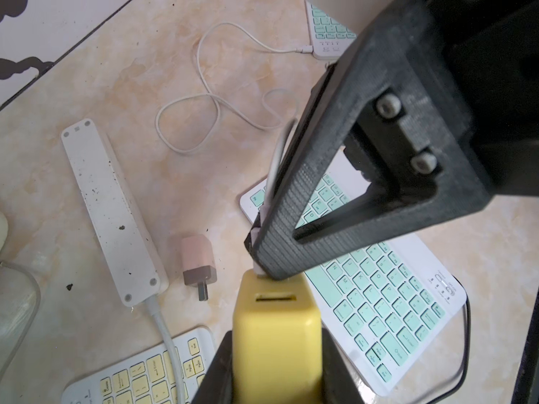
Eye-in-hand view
Which arrow key, left or right, moves a cursor on this image from the yellow USB charger seen at 277,374 toward the white power strip? Left.
From the viewpoint of someone looking back toward the camera, is the white power strip left of the yellow USB charger seen at 277,374? No.
If the items were listed from top to bottom as they appear in the image, would the white power strip come after the yellow USB charger seen at 277,374? No.
If the camera were focused on the white power strip, would switching to the yellow USB charger seen at 277,374 mean focusing nearer? Yes.
If the gripper traveled in a straight line from the camera to each object, which trip would be longer, the yellow USB charger seen at 277,374 or the white power strip? The white power strip.
